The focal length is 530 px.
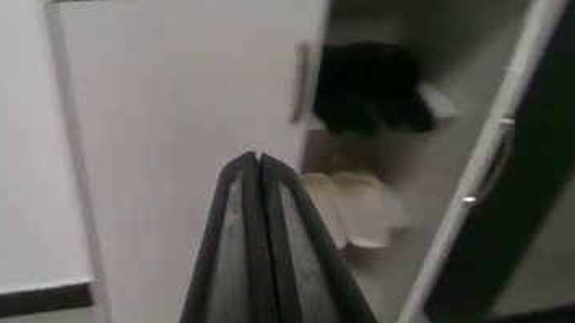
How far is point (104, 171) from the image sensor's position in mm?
510

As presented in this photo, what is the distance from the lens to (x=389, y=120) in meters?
0.673

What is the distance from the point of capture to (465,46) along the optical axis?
0.699 m

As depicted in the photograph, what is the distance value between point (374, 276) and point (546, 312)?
0.323 m

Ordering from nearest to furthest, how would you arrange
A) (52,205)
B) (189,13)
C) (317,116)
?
(189,13)
(317,116)
(52,205)

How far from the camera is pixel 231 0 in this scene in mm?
455

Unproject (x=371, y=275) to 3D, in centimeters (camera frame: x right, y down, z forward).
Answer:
(14.8, 20.9, 99.3)

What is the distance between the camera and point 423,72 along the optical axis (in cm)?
79.4

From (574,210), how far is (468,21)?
33.0cm

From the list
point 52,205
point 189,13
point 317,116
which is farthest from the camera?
point 52,205

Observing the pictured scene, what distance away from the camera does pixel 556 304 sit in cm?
101.1

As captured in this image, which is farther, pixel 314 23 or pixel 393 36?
pixel 393 36

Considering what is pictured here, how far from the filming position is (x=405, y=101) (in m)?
0.707

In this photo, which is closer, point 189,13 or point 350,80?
point 189,13

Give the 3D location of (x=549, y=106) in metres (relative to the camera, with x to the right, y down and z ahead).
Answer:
(0.347, -0.072, 0.778)

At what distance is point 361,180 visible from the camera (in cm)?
85.3

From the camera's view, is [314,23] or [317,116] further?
[317,116]

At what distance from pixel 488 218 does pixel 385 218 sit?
0.187m

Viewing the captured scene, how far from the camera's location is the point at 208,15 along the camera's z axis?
17.90 inches

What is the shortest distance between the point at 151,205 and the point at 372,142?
48.5 cm

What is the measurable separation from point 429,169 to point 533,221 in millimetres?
168

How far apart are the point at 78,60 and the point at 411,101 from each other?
16.83 inches

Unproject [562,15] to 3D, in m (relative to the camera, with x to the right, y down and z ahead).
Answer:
(0.347, -0.185, 0.750)
